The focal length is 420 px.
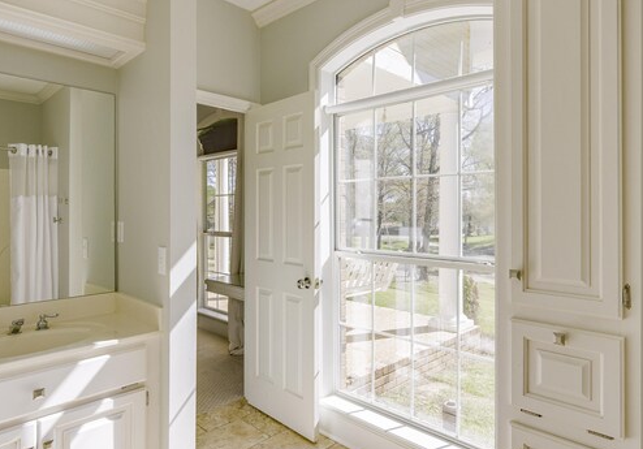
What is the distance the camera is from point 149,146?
2.16 m

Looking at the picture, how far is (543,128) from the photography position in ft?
4.05

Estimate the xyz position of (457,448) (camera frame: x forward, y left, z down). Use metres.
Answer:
(2.12, -0.72, 1.18)

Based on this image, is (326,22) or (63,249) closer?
(63,249)

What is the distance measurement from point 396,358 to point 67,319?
186cm

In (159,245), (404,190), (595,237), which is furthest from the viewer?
(404,190)

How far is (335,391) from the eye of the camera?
9.14ft

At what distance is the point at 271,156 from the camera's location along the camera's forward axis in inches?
114

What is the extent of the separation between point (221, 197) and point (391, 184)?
2.94 m

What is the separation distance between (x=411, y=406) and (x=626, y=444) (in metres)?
1.47

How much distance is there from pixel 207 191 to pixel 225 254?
813mm

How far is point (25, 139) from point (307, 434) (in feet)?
7.61

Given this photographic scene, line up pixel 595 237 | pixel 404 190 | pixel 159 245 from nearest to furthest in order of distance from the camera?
1. pixel 595 237
2. pixel 159 245
3. pixel 404 190

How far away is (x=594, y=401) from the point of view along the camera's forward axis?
1104 millimetres

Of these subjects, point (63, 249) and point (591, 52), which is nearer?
point (591, 52)

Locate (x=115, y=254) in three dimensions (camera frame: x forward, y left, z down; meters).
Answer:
(2.43, 1.21, 0.18)

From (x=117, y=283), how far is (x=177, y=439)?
97cm

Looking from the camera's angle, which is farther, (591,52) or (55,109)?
(55,109)

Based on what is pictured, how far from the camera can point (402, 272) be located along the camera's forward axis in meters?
2.47

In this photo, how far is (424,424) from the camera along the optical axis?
2.32 m

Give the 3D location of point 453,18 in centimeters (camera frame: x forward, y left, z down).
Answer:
(224, -69, -108)

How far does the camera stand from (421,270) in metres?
2.37

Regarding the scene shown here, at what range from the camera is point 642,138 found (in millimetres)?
1051
